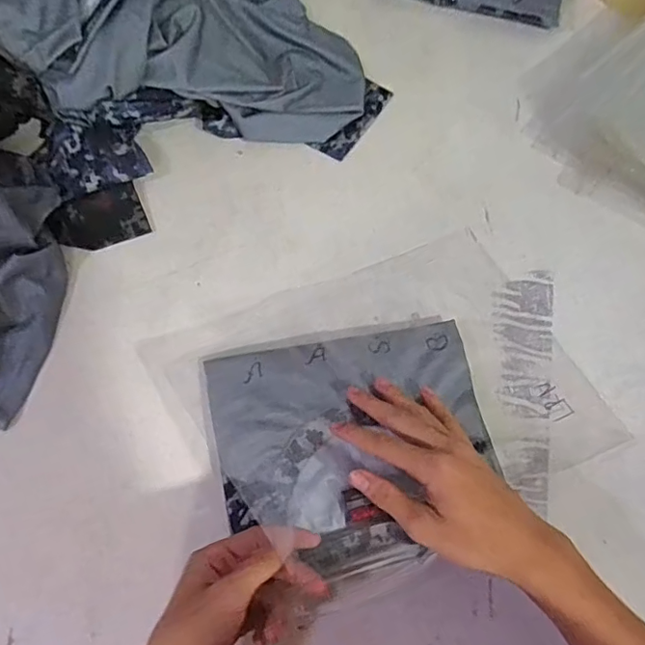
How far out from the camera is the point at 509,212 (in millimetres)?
577

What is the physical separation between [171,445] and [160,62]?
1.201ft

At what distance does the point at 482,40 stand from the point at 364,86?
0.502ft

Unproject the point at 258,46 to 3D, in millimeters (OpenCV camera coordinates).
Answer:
(-70, -291, 621)

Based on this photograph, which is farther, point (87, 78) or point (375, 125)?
point (375, 125)

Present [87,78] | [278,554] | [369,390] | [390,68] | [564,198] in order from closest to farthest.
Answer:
1. [278,554]
2. [369,390]
3. [87,78]
4. [564,198]
5. [390,68]

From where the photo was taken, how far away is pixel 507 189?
589mm

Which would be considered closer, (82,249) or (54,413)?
(54,413)

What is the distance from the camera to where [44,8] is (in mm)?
508

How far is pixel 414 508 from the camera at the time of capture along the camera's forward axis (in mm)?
353

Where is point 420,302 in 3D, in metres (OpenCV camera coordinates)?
(0.094, -0.016, 0.526)

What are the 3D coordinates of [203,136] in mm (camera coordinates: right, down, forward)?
(-126, -192, 597)

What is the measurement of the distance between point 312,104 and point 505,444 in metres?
0.398

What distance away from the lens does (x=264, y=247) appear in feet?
1.787

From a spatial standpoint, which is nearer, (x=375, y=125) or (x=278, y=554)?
(x=278, y=554)

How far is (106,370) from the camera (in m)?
0.479

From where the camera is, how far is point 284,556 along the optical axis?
13.18 inches

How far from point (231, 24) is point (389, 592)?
0.585 metres

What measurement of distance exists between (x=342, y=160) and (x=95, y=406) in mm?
352

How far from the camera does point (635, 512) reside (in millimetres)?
446

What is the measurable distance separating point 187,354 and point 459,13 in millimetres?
508

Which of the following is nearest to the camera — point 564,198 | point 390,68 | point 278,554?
point 278,554

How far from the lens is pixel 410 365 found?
46.6 centimetres
